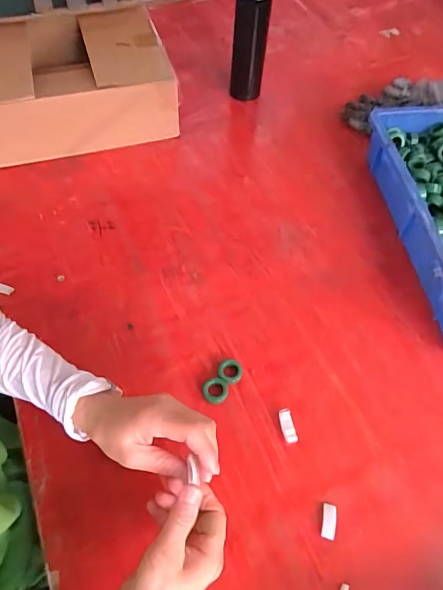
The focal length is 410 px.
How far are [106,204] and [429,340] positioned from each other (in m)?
0.523

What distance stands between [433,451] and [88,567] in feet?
1.337

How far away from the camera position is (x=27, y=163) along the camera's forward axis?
2.307ft

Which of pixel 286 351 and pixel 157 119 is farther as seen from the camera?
pixel 157 119

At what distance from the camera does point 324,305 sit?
1.921 feet

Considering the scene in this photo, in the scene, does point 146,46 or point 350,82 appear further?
point 350,82

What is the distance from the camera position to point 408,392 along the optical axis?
522mm

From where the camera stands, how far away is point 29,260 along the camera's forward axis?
1.967 ft

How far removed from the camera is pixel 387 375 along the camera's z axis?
531 mm

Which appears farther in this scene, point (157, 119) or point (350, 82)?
point (350, 82)

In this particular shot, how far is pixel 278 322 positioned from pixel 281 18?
0.786m

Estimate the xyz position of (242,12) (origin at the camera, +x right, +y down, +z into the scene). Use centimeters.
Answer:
(3.4, -47.0, 73.3)

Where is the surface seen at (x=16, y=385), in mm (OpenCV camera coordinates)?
(-209, 93, 409)

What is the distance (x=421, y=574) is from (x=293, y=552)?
132 mm

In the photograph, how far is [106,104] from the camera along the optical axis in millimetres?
670

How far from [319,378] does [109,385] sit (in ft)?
0.862

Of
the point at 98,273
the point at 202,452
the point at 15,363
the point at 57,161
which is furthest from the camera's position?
the point at 57,161

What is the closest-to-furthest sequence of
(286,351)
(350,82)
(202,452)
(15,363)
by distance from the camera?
1. (202,452)
2. (15,363)
3. (286,351)
4. (350,82)

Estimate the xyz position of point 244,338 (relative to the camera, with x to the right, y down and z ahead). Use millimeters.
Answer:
(30, 61, 551)

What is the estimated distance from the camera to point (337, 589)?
0.395m

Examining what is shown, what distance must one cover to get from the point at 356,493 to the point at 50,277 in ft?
1.590

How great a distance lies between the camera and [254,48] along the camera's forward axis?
0.783 metres

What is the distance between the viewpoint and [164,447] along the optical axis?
14.28 inches
